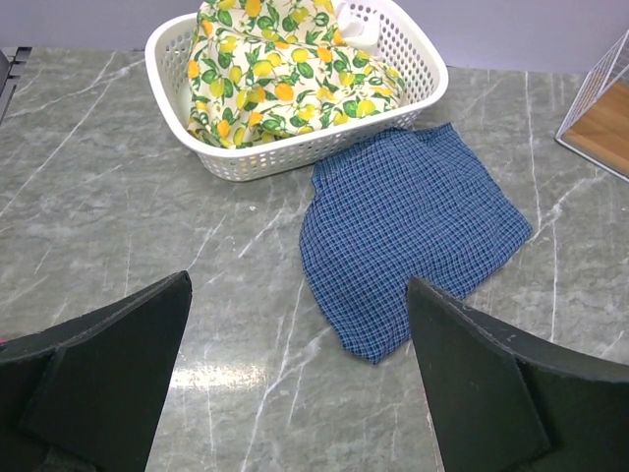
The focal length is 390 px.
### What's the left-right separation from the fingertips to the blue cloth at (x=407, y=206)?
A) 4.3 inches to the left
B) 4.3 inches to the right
B)

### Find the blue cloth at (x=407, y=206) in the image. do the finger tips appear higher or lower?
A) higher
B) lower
B)

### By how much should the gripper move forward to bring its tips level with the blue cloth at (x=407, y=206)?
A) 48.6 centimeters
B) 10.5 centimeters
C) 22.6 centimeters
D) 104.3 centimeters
C)

